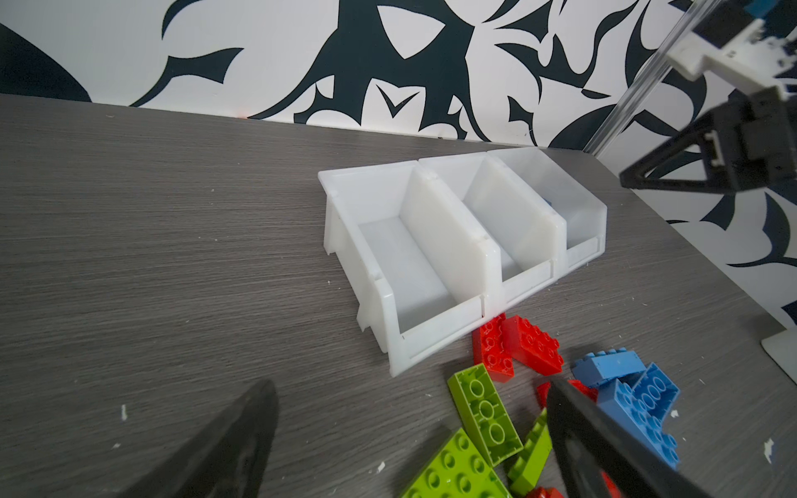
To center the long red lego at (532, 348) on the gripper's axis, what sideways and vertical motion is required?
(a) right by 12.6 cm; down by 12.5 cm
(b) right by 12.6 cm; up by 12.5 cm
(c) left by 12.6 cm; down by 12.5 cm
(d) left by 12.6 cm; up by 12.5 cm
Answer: (a) right by 12.6 cm; down by 12.5 cm
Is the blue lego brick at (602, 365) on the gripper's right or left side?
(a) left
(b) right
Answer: (b) right
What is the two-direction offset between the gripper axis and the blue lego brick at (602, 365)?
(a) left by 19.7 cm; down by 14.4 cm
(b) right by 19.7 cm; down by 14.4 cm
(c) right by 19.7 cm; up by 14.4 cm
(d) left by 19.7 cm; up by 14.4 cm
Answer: (b) right by 19.7 cm; down by 14.4 cm
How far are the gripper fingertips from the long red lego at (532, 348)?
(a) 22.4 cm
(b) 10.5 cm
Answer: (a) 22.4 cm
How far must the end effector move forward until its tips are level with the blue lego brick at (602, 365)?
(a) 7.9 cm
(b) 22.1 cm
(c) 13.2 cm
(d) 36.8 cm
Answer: (c) 13.2 cm
